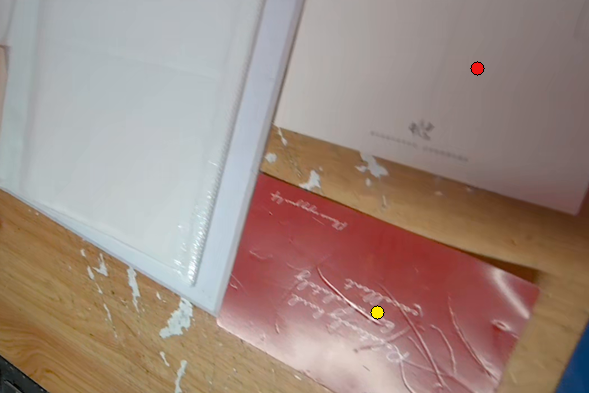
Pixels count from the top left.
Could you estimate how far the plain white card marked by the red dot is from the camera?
0.170 metres.

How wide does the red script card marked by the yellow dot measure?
0.092 metres.

